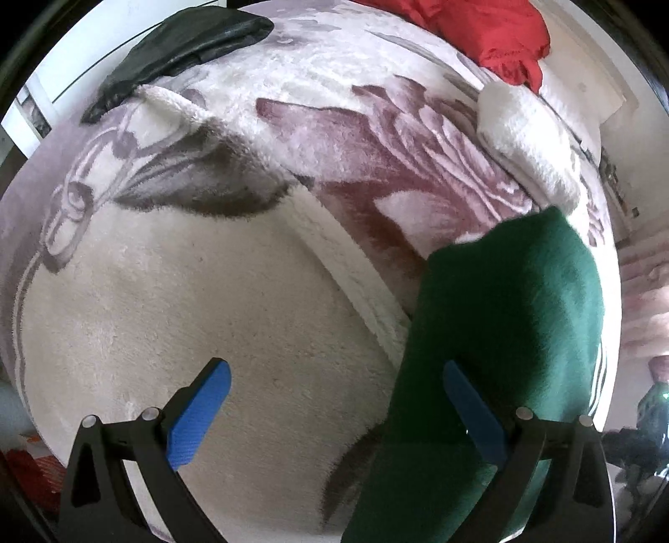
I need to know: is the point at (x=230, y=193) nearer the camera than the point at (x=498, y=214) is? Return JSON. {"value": true}
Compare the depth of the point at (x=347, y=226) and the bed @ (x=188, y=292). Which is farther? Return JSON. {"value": "point at (x=347, y=226)"}
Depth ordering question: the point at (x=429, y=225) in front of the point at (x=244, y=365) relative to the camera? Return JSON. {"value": false}
